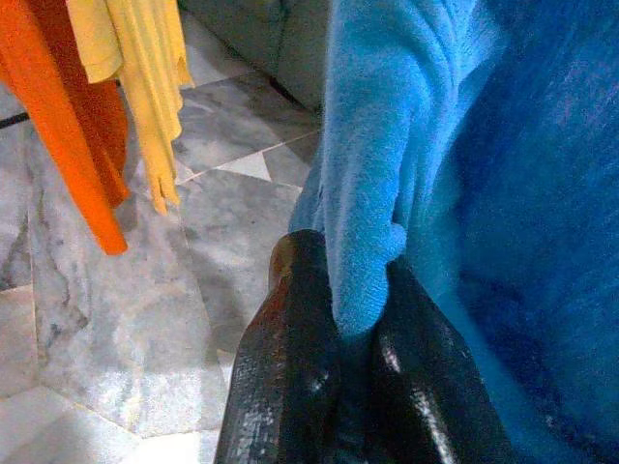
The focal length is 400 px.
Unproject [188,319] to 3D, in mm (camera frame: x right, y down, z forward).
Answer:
(-249, 175, 790)

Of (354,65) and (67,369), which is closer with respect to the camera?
(354,65)

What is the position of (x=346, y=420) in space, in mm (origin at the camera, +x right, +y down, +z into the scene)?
(6, 32, 66)

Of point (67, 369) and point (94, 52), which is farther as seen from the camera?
point (67, 369)

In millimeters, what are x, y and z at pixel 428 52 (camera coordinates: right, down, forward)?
(21, -32, 70)

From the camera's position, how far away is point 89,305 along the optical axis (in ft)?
2.532

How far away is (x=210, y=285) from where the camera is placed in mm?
831

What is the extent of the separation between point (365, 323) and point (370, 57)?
4.4 centimetres

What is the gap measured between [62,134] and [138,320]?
39.8cm

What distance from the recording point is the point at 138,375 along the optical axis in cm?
72.6

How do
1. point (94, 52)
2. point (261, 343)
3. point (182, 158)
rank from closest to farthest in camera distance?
point (261, 343), point (94, 52), point (182, 158)

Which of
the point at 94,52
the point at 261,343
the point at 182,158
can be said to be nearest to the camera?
the point at 261,343

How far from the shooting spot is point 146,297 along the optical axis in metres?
0.798

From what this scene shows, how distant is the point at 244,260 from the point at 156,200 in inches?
9.36

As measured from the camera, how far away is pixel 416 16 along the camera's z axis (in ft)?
0.219

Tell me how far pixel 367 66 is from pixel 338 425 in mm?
60

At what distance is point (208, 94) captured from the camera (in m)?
1.079

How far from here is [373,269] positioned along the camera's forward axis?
62mm

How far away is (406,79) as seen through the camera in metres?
0.065

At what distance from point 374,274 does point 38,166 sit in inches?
41.98

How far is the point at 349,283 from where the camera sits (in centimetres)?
6.2

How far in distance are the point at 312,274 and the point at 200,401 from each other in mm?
750

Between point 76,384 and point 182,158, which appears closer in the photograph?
point 76,384
